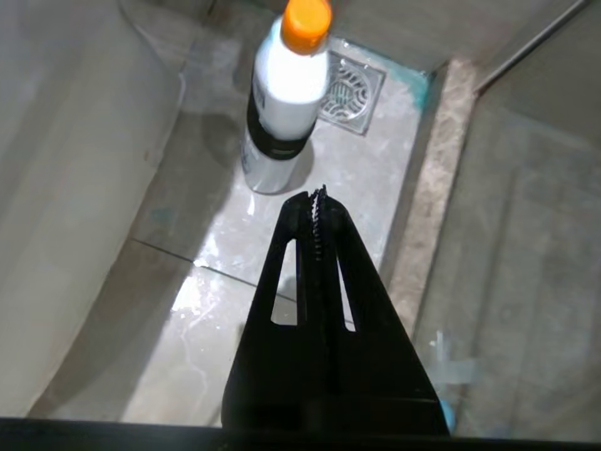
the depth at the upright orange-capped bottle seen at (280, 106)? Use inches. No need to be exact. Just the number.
12
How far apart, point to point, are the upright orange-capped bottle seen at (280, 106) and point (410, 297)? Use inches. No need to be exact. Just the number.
11
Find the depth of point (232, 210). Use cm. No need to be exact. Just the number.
51
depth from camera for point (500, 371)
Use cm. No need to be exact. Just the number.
51
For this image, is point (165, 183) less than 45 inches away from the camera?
Yes.
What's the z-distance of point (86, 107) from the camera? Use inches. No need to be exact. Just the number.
13
